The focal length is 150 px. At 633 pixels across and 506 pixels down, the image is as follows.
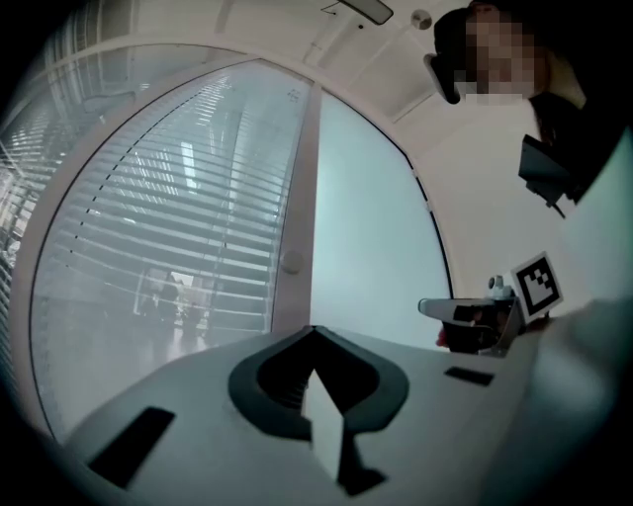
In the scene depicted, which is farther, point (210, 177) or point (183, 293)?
point (210, 177)

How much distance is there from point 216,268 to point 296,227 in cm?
12.7

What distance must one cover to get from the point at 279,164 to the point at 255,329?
0.282 m

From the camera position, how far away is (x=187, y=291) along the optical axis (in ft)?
0.450

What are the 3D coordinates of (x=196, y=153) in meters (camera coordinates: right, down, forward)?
(-0.200, -0.166, 0.182)

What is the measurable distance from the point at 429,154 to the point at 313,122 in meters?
1.491

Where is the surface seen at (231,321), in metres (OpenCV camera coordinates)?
(-0.100, 0.083, 0.155)

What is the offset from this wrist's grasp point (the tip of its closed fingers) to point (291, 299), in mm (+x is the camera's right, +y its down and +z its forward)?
(-41, 9, 80)

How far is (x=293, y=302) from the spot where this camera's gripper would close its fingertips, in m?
0.089

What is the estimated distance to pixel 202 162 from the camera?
0.185m

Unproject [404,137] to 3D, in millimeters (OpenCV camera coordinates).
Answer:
(1122, -1471, 1466)

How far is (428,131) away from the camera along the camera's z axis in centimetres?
115.6

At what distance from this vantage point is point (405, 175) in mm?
830

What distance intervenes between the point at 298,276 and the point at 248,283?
6.6cm

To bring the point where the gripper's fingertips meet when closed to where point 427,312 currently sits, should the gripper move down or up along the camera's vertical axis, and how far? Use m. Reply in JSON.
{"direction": "down", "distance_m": 0.041}

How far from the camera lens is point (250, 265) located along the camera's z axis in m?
0.184

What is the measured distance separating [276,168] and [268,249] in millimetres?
162

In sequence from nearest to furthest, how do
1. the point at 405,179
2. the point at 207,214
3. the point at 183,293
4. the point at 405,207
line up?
1. the point at 183,293
2. the point at 207,214
3. the point at 405,207
4. the point at 405,179

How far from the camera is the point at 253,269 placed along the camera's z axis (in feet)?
0.605

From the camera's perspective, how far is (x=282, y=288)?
18.9 cm

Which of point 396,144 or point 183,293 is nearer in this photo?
point 183,293

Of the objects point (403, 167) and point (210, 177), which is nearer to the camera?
point (210, 177)

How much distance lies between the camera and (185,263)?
0.143 meters

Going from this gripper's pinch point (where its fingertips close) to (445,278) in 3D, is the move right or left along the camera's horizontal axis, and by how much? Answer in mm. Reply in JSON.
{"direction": "right", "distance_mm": 708}

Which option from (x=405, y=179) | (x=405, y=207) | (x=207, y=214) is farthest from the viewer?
(x=405, y=179)

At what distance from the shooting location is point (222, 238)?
17.4 centimetres

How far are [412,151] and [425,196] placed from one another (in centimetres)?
90.4
